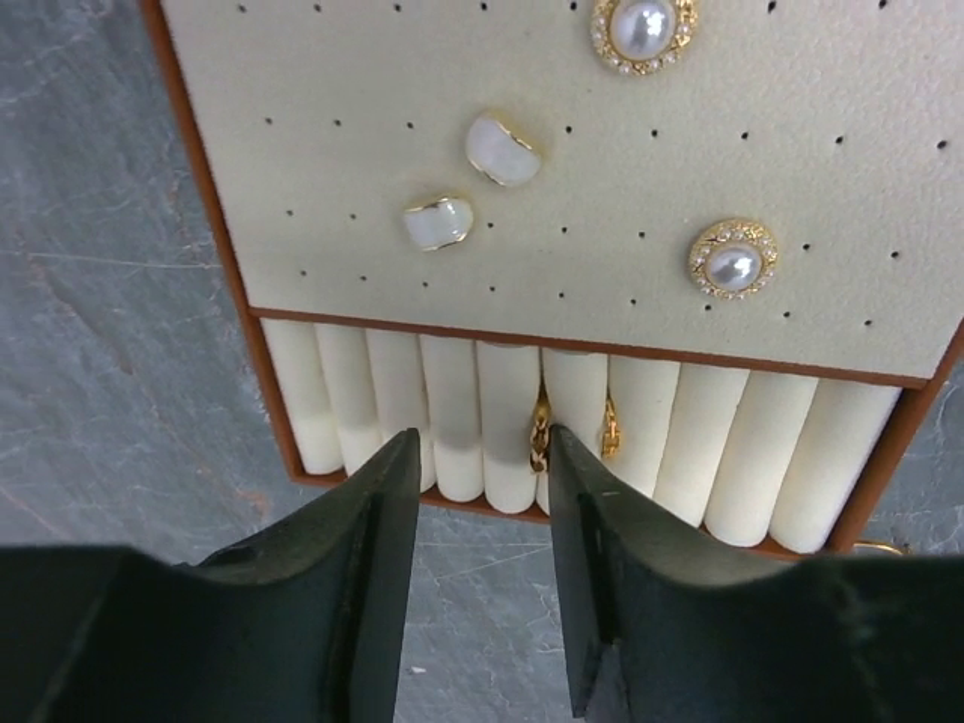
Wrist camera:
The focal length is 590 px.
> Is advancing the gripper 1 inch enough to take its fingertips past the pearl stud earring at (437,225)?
yep
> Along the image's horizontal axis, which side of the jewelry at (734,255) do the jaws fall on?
left
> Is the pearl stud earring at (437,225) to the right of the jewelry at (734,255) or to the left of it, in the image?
left
